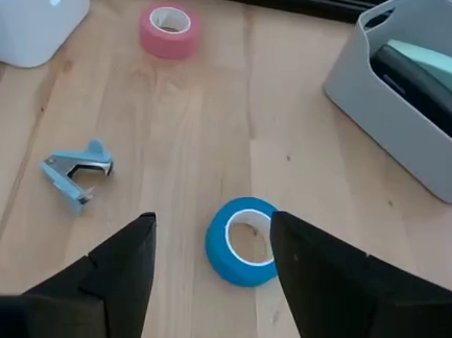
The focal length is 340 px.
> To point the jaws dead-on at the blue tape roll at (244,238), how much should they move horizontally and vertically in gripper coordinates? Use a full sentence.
To line the gripper up with the blue tape roll at (244,238) in its own frame, it should move 4 cm right and 9 cm down.
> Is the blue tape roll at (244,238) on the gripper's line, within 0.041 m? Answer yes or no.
No
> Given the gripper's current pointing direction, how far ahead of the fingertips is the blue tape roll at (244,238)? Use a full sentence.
Along the tool axis, the blue tape roll at (244,238) sits beyond the tool tip by 14 cm.
